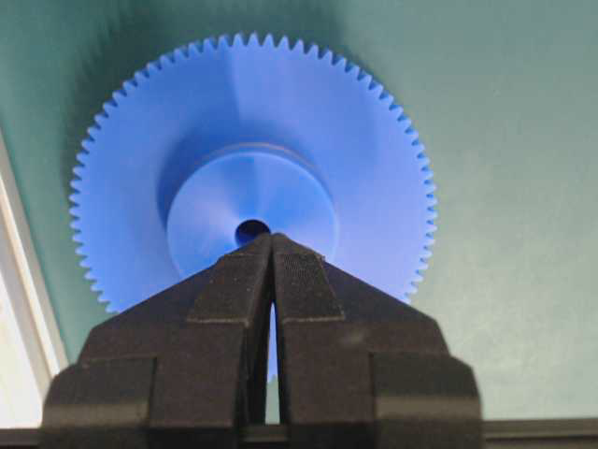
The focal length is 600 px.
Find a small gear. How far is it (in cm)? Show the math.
Pixel: (253, 179)
Edge pixels: (76, 176), (428, 163)
Apparent span = sqrt((428 - 76)^2 + (176 - 163)^2) = 352 px
Actual span ≈ 12.0 cm
Depth = focal length * actual span / apparent span = 600 * 12.0 / 352 = 20.5 cm
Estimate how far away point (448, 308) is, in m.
0.233
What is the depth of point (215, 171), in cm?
19.3
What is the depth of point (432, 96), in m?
0.208
